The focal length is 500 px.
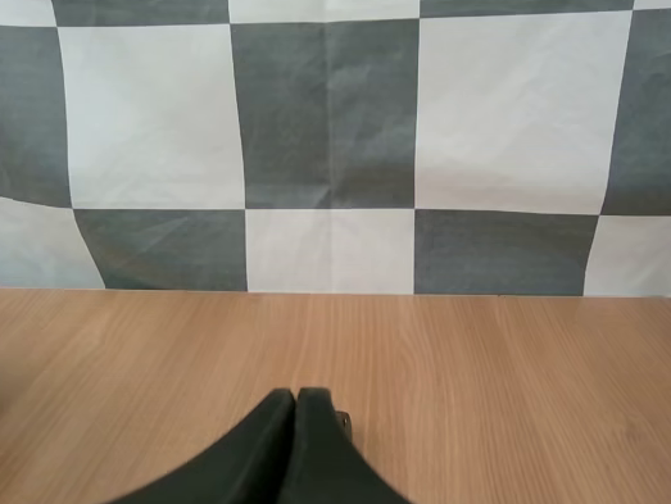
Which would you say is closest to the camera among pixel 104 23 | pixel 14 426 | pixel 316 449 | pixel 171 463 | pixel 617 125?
pixel 316 449

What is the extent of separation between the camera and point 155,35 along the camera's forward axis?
1.420 feet

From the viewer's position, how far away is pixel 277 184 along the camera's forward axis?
45.9 centimetres

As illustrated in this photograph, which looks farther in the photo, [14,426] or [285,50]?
[285,50]

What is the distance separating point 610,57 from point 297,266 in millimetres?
311

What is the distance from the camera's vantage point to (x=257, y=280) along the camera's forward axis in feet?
1.561

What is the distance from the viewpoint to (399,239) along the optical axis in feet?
1.501

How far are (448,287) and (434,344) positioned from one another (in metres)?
0.085

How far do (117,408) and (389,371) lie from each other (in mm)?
190

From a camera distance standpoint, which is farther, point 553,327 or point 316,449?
point 553,327

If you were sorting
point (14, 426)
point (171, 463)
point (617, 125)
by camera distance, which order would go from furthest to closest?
point (617, 125), point (14, 426), point (171, 463)

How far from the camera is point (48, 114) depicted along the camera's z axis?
0.459m

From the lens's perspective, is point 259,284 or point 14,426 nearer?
point 14,426

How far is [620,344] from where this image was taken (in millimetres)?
381

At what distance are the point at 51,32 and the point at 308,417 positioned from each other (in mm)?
474

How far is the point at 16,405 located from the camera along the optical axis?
341 mm

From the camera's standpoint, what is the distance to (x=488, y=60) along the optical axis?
0.398m

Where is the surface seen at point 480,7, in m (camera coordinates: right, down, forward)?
(0.113, -0.190, 0.388)

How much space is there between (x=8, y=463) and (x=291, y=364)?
7.25 inches

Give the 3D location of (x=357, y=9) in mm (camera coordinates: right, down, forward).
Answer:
(18, -195, 407)

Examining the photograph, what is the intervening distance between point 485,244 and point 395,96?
0.497 ft

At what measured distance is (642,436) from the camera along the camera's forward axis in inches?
11.64

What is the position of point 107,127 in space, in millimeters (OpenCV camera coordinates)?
(-205, -112, 458)
